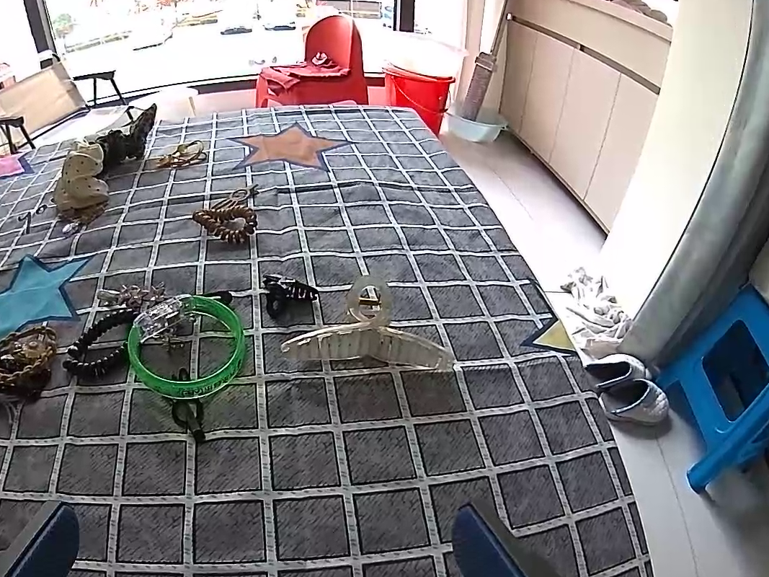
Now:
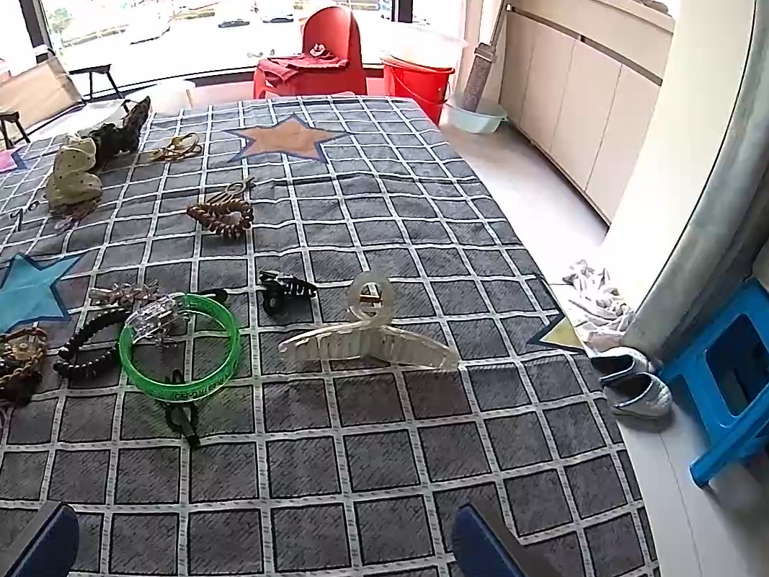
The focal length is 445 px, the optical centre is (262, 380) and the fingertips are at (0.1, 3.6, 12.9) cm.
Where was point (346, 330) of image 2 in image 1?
[346, 331]
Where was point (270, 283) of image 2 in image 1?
[273, 287]
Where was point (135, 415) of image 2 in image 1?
[142, 410]
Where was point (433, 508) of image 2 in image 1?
[429, 500]
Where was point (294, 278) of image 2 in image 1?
[296, 282]
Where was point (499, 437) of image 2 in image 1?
[492, 434]
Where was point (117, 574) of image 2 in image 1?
[124, 563]
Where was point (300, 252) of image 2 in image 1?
[302, 257]
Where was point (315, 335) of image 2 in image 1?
[316, 336]
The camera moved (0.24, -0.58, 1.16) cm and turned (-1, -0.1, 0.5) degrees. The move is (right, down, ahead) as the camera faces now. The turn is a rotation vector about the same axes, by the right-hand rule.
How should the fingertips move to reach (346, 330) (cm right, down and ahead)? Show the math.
Same point in image 1: (346, 331)
Lens distortion: small
Without the rotation = (346, 331) rotated by (1, 0.1, -0.5) degrees = (347, 322)
Shift in y = 322 - 330 = -8 px, too small to triangulate
Depth ≈ 25.3 cm
Right of the camera = (x - centre x) × depth / focal length = (346 - 262) × 25.3 / 445 = 4.8 cm
Down from the camera = (y - centre y) × depth / focal length = (330 - 380) × 25.3 / 445 = -2.8 cm
From the fingertips = (right, down, depth) - fingertips = (4.8, -2.8, 25.3) - (0.1, 3.6, 12.9) = (4.7, -6.4, 12.4) cm
Between the fingers? no
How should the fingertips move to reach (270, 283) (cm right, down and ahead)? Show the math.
Same point in image 1: (273, 287)
Lens distortion: small
Without the rotation = (273, 287) rotated by (1, 0.1, -0.5) degrees = (273, 279)
Shift in y = 279 - 283 = -4 px, too small to triangulate
Depth ≈ 29.9 cm
Right of the camera = (x - centre x) × depth / focal length = (270 - 262) × 29.9 / 445 = 0.5 cm
Down from the camera = (y - centre y) × depth / focal length = (283 - 380) × 29.9 / 445 = -6.5 cm
From the fingertips = (right, down, depth) - fingertips = (0.5, -6.5, 29.9) - (0.1, 3.6, 12.9) = (0.4, -10.1, 17.0) cm
Between the fingers? no
